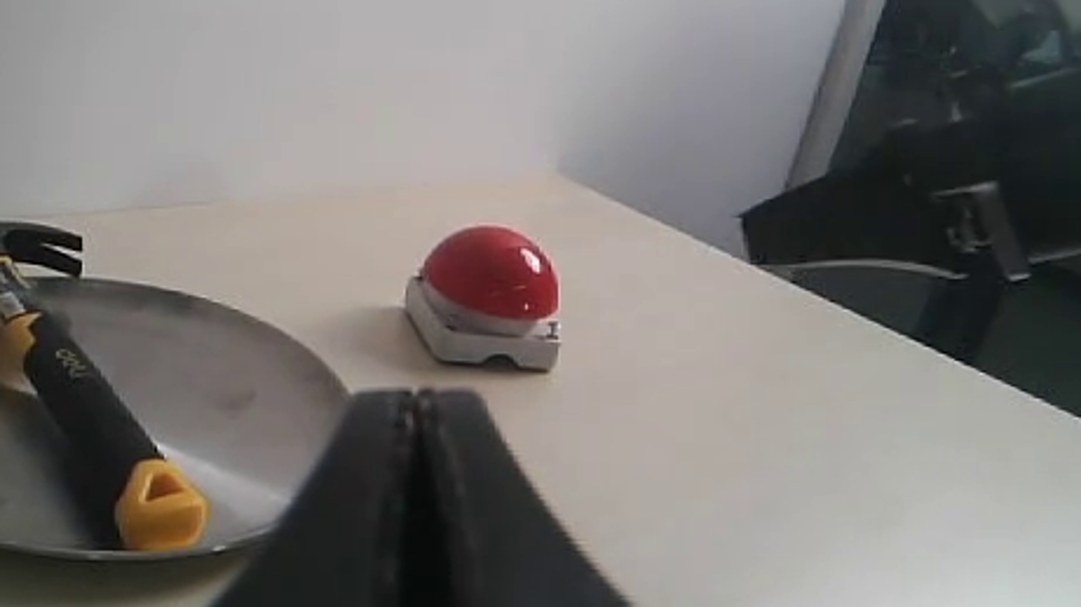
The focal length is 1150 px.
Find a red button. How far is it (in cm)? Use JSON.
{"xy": [493, 270], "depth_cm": 70.7}
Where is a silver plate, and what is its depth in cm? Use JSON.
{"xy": [238, 404], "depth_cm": 61.5}
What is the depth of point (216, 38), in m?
0.856
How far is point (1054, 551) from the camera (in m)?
0.670
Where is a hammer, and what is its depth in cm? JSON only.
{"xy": [160, 512], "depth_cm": 46.3}
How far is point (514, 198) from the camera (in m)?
1.108
